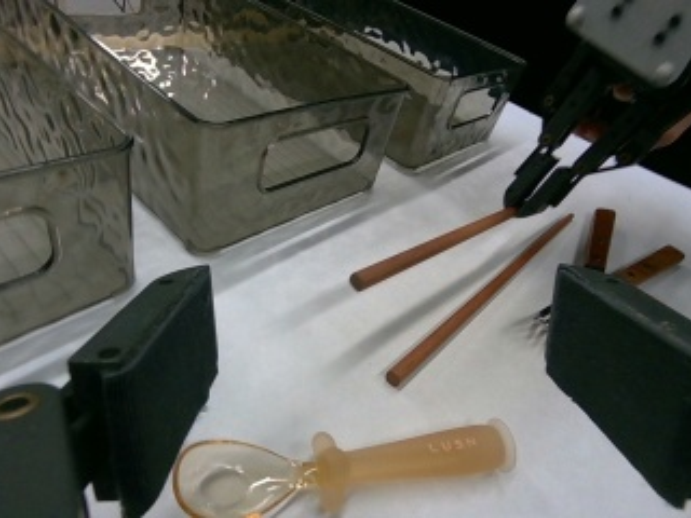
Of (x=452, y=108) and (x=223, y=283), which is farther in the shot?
(x=452, y=108)

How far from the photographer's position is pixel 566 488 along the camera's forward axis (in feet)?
0.64

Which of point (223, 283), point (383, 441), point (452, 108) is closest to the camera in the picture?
point (383, 441)

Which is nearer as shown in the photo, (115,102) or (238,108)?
(115,102)

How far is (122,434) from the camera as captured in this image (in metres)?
0.07

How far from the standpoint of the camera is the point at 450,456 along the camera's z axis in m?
0.18

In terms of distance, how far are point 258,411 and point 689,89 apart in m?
0.25

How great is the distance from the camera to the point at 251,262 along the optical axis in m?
0.25

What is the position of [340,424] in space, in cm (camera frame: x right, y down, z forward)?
(-0.2, 6.8, 19.3)

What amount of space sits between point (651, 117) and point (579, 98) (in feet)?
0.12

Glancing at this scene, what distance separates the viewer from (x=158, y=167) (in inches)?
9.16

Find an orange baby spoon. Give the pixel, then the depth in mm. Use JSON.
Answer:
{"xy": [363, 462], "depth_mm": 173}

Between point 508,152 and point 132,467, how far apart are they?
45.1 centimetres

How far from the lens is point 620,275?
312 millimetres

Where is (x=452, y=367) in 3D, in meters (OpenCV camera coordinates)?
(0.052, 0.054, 0.230)

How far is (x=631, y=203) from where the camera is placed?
435 millimetres

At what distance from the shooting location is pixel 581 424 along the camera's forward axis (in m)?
0.22

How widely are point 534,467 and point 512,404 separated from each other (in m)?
0.03
